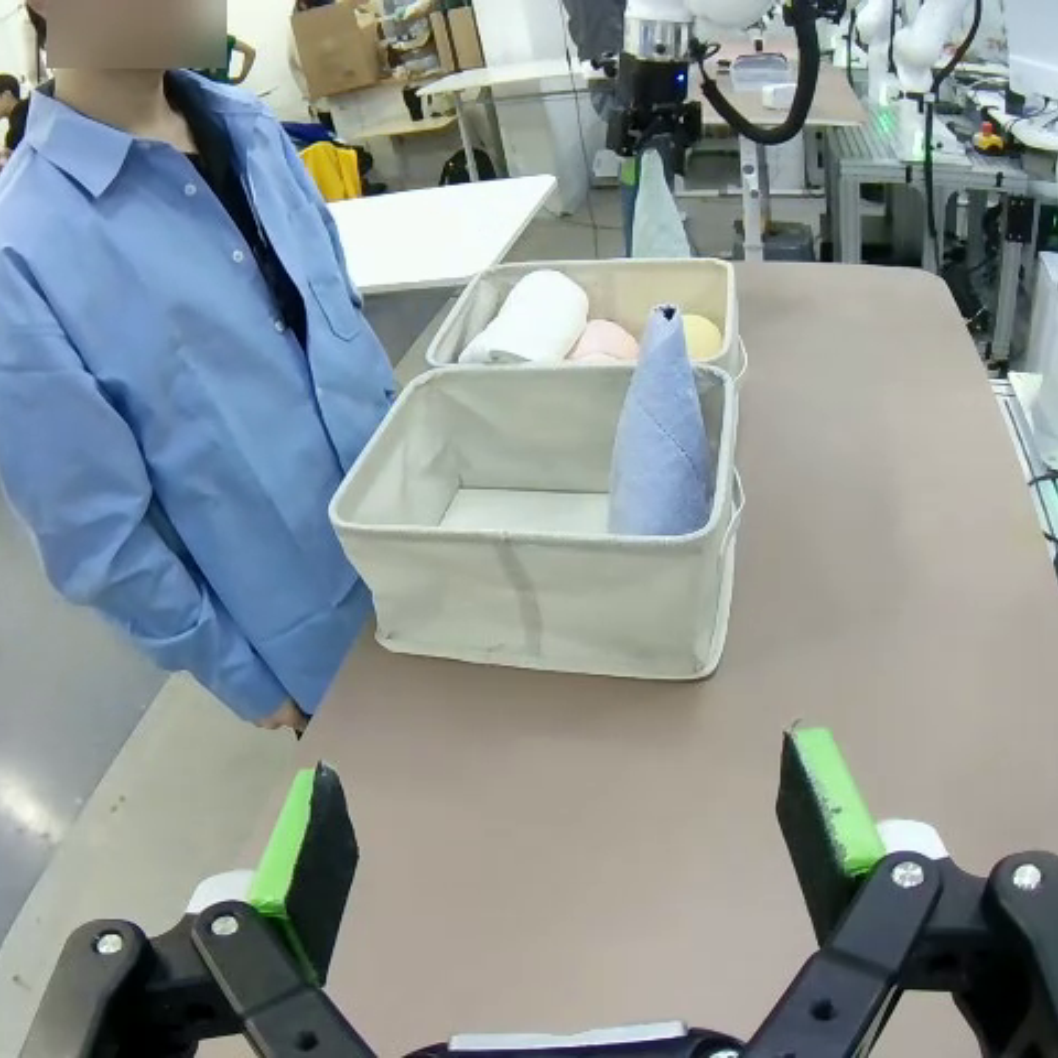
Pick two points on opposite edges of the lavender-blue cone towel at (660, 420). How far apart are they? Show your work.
Real size ~ 6.4 cm
Opposite edges: (620, 420), (704, 420)
Apparent size = 704 - 620 = 84 px
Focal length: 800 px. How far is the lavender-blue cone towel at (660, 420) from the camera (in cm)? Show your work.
Depth = focal length * real size / apparent size = 800 * 6.4 / 84 = 61.0 cm
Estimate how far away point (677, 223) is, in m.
0.934
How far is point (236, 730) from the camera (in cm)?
177.4
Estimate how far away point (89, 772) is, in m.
1.751
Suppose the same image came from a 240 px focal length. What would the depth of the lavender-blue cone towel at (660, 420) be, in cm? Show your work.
Depth = focal length * real size / apparent size = 240 * 6.4 / 84 = 18.3 cm
